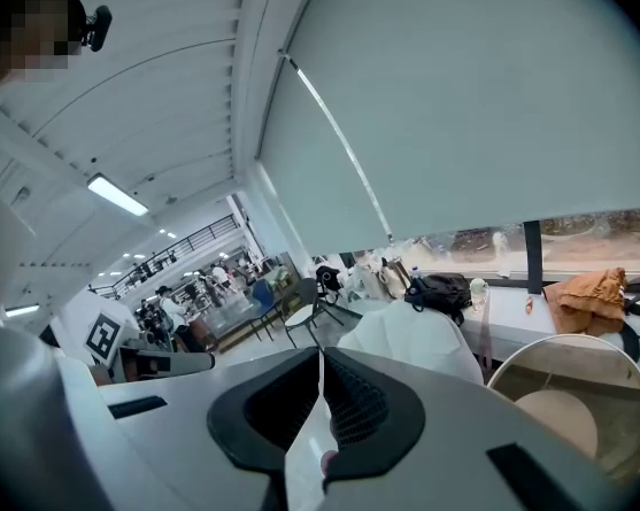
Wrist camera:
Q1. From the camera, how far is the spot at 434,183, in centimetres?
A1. 74.9 centimetres

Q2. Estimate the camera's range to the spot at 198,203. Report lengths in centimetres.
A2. 297.9 centimetres

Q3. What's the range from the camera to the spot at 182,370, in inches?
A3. 6.2 inches

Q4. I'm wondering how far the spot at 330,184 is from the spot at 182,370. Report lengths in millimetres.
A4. 1539 millimetres

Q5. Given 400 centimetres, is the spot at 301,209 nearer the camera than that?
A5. Yes

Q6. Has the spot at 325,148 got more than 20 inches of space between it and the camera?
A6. Yes

